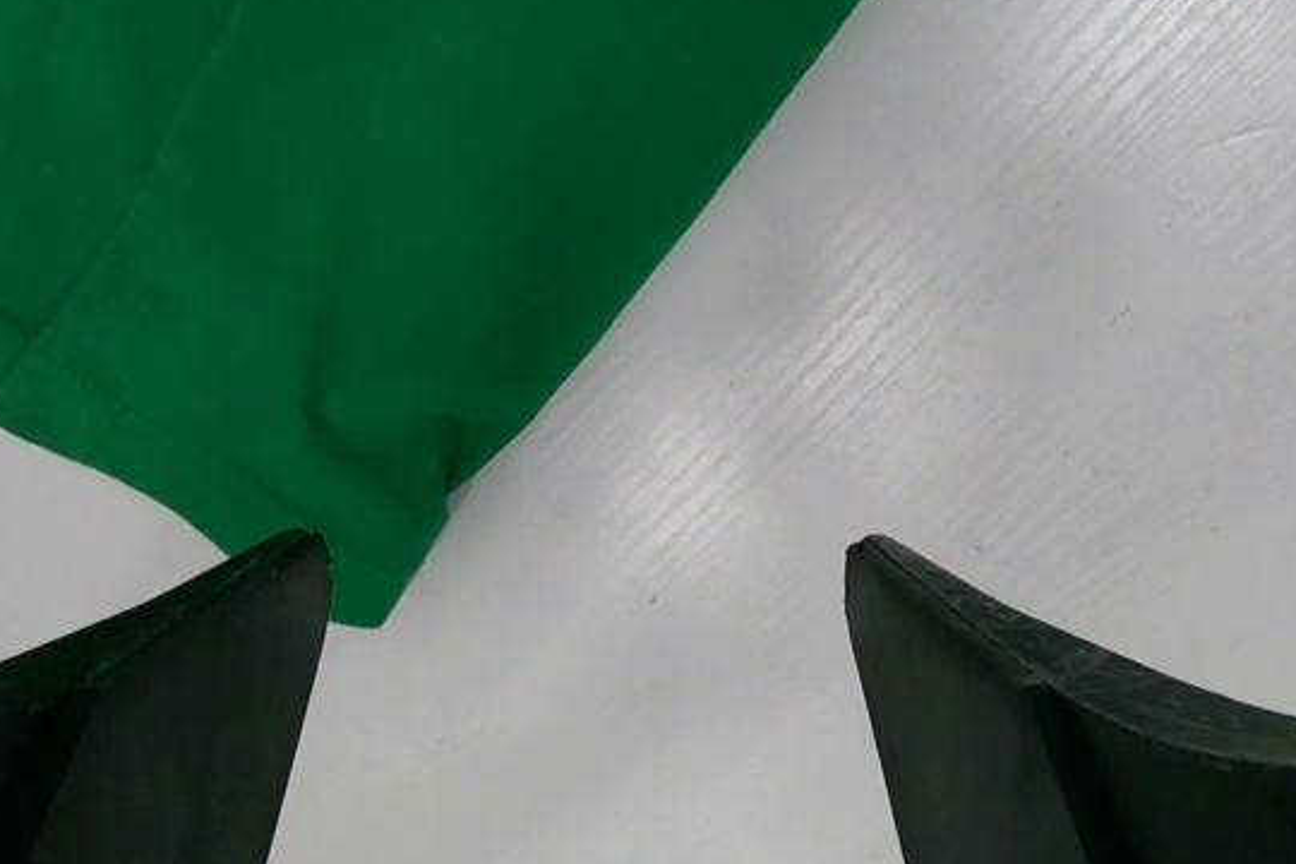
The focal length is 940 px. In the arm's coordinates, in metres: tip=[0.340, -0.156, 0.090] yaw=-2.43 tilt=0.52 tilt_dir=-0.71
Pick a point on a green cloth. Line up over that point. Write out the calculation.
Green cloth: at (270, 162)
Where the gripper would land: (624, 388)
Gap right in the picture ≈ -0.074 m
Gap up in the picture ≈ 0.053 m
Picture right, in the arm's axes = (cos(yaw), sin(yaw)) = (cos(-2.43), sin(-2.43)) = (-0.757, -0.653)
Picture up, in the arm's axes = (-sin(yaw), cos(yaw)) = (0.653, -0.757)
Move = gap right · picture right + gap up · picture up = -0.074 · (-0.757, -0.653) + 0.053 · (0.653, -0.757) = (0.091, 0.008) m
Goal = tip + move = (0.340, -0.156) + (0.091, 0.008) = (0.431, -0.148) m
Distance to move = √(0.091² + 0.008²) = 0.091 m
Already lined up (within 0.02 m)? 0.091 ≥ 0.02, so no
